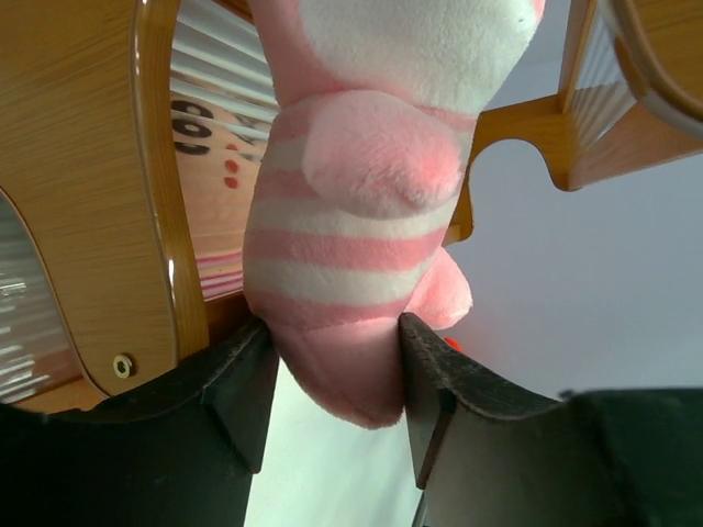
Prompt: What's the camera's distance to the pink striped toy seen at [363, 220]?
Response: Around 4.1 inches

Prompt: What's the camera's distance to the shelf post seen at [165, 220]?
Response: Around 4.1 inches

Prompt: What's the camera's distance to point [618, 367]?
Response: Around 30.5 inches

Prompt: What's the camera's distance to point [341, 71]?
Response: Around 3.9 inches

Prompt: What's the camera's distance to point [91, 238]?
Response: Around 4.3 inches

